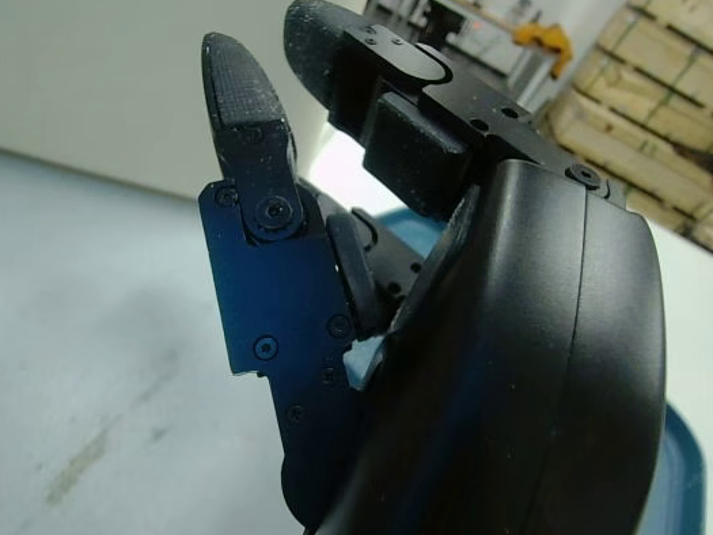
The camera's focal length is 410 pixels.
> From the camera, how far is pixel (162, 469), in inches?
around 5.4 in
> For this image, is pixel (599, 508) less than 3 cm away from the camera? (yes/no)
no
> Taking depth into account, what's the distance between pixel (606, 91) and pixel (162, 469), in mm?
around 3439 mm
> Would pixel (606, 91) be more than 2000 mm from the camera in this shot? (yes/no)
yes
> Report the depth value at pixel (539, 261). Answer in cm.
around 6.3 cm
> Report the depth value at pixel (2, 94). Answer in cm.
around 18.1 cm
